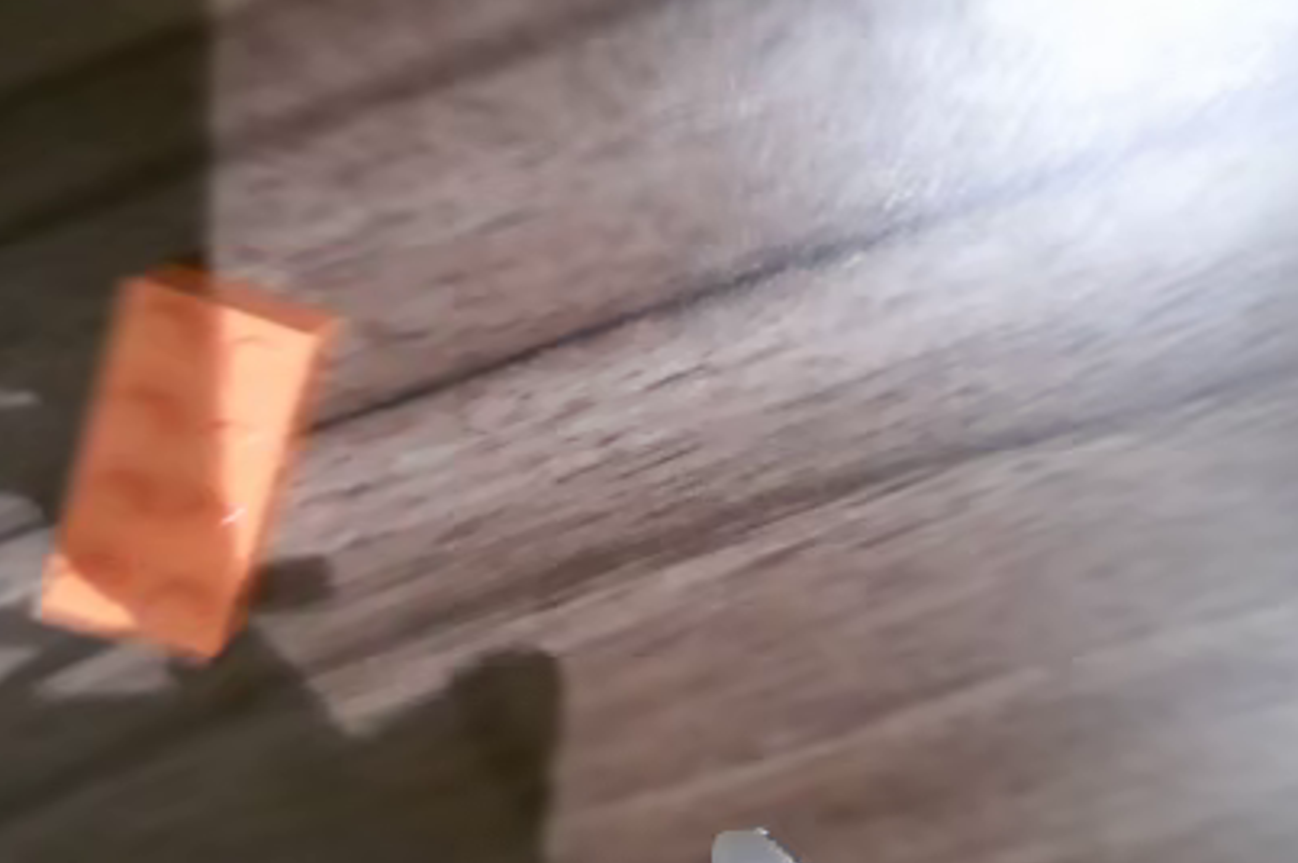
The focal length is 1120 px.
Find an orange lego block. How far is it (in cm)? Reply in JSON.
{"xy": [204, 391], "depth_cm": 10.1}
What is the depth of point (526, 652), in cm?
11.8
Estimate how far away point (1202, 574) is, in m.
0.116
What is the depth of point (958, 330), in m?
0.109
